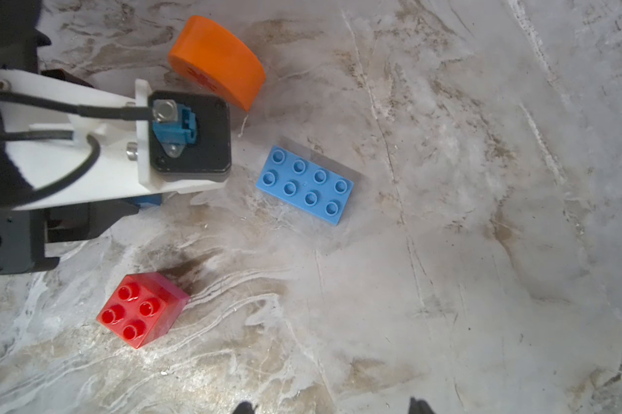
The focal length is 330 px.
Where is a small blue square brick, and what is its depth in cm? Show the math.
Pixel: (313, 189)
Opposite edges: (264, 166), (345, 204)
Size in the image = sqrt((345 - 264)**2 + (204 - 166)**2) = 89 px
Physical size ~ 6.3 cm
Depth = focal length * physical size / size in the image = 330 * 6.3 / 89 = 23.4 cm
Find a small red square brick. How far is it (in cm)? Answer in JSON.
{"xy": [145, 304], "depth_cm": 20.8}
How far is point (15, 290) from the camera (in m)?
0.24
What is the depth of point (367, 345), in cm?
25.0
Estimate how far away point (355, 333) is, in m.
0.25
